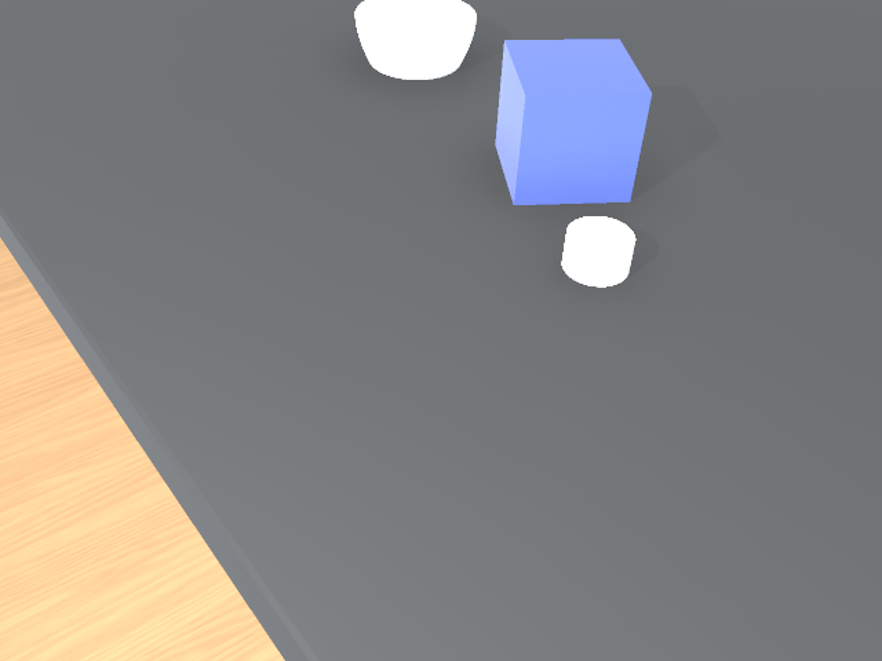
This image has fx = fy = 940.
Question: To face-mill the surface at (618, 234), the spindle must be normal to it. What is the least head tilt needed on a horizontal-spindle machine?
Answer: 90 degrees

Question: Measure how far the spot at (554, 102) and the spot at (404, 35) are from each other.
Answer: 8.2 inches

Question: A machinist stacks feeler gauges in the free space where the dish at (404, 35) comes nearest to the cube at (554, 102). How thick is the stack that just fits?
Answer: 3.0 inches

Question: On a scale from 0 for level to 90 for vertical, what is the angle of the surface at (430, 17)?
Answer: 74 degrees

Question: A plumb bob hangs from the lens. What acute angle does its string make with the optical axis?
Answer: 49 degrees

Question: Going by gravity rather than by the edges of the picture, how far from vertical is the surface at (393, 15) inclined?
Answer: 16 degrees

